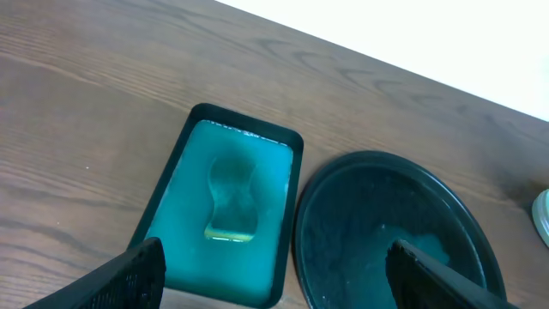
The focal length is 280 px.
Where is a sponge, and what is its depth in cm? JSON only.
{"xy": [232, 202], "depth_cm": 40.5}
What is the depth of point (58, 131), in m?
0.40
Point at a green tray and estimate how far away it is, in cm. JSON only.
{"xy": [185, 249], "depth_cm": 36.6}
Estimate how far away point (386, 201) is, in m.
0.50
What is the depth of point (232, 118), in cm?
47.4
